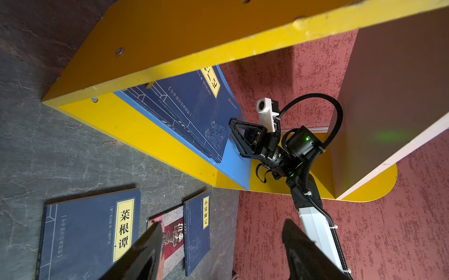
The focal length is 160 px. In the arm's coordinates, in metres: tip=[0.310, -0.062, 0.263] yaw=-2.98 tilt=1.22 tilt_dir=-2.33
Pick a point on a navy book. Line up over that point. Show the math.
Navy book: pixel (89, 232)
Where the gripper would land: (37, 195)
Error right in the image ≈ 0.056 m
Error up in the image ≈ -0.059 m
Image right, in the arm's axes = (cos(yaw), sin(yaw)) = (cos(-2.98), sin(-2.98)) = (-0.987, -0.161)
Image up, in the arm's axes = (-sin(yaw), cos(yaw)) = (0.161, -0.987)
Move = error right × image right + error up × image up = 0.056 × (-0.987, -0.161) + (-0.059) × (0.161, -0.987) = (-0.065, 0.049) m
Target = tip + move = (0.310, -0.062) + (-0.065, 0.049) = (0.245, -0.013) m
Length of the move = √((-0.065)² + 0.049²) = 0.081 m
Lined up before the move (within 0.02 m)? 0.081 ≥ 0.02, so no
